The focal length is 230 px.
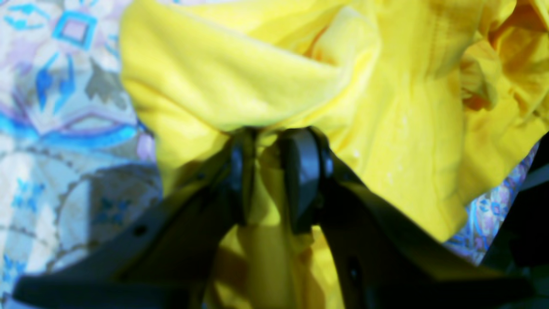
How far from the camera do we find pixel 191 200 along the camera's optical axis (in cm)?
7.0

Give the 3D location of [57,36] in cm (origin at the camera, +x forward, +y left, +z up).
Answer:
(7.7, 7.5, 4.1)

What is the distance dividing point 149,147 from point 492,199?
23.5 centimetres

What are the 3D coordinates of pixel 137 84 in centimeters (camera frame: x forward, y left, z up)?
(8.2, 5.0, 2.6)

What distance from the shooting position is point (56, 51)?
3.03 inches

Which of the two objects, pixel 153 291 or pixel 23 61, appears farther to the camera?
pixel 23 61

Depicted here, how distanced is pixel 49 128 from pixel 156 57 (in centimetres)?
4.2

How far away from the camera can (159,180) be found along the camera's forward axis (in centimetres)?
9.0

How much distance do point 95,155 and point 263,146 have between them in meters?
0.062

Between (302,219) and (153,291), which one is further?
(302,219)

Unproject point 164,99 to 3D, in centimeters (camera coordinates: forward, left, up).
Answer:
(8.5, 4.2, 2.1)

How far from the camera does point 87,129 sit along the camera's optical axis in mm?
81

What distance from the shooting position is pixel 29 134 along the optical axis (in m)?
0.075

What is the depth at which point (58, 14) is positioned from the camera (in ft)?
0.252

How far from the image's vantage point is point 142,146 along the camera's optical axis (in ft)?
0.288

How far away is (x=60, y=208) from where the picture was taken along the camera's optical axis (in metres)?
0.079

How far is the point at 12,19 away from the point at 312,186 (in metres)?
0.113

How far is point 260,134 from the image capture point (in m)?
0.101

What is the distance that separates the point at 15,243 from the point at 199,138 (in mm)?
68

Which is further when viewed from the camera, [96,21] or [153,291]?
[96,21]
